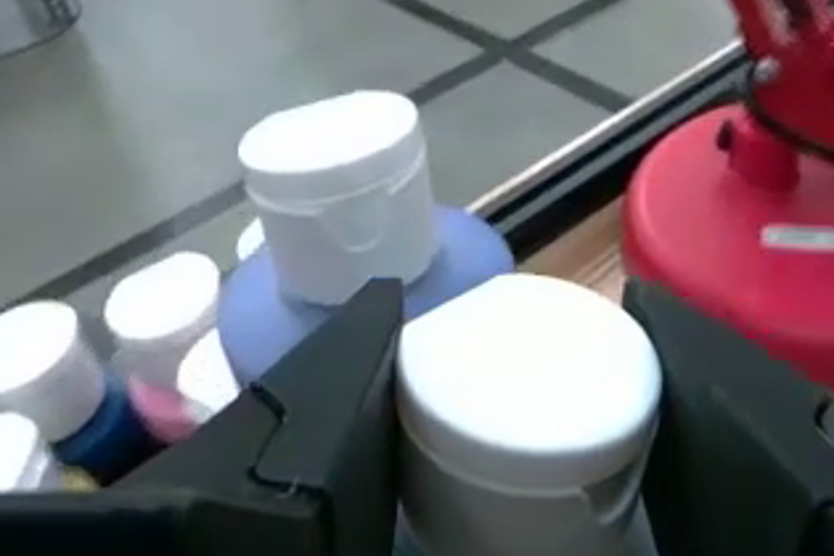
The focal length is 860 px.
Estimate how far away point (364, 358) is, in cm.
8.3
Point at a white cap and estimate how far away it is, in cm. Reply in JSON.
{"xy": [33, 364], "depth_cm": 19.0}
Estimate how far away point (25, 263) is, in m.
1.777
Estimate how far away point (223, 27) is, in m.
2.530
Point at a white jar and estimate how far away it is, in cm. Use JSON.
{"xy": [530, 379], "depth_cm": 8.3}
